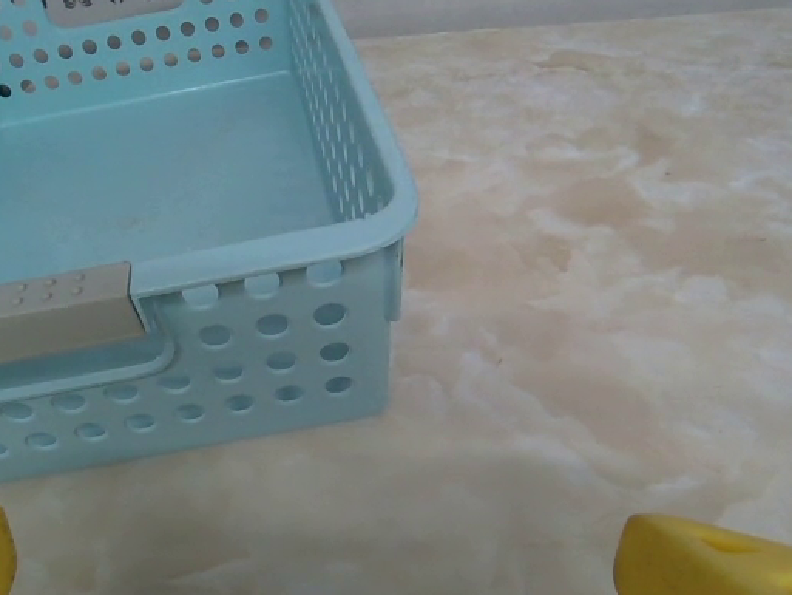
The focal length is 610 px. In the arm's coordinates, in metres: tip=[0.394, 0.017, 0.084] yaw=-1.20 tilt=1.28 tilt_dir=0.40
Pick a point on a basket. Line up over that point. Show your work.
Basket: pixel (274, 360)
Where the gripper would land: below the picture
Gap right in the picture ~ -0.014 m
Gap up in the picture ~ 0.066 m
Picture right, in the arm's axes = (cos(yaw), sin(yaw)) = (cos(-1.20), sin(-1.20)) = (0.362, -0.932)
Picture up, in the arm's axes = (-sin(yaw), cos(yaw)) = (0.932, 0.362)
Move = gap right * picture right + gap up * picture up = -0.014 * (0.362, -0.932) + 0.066 * (0.932, 0.362) = (0.056, 0.037) m
New position = tip + move = (0.394, 0.017) + (0.056, 0.037) = (0.450, 0.054) m
Length of the move = sqrt(0.056**2 + 0.037**2) = 0.067 m
Lined up before the move (within 0.02 m)? 0.067 >= 0.02, so no
